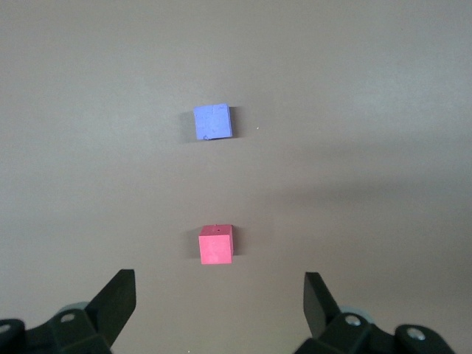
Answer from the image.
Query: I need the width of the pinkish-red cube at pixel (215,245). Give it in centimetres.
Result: Roughly 6.7 cm.
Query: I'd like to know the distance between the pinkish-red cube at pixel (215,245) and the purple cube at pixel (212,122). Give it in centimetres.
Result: Roughly 23.4 cm.
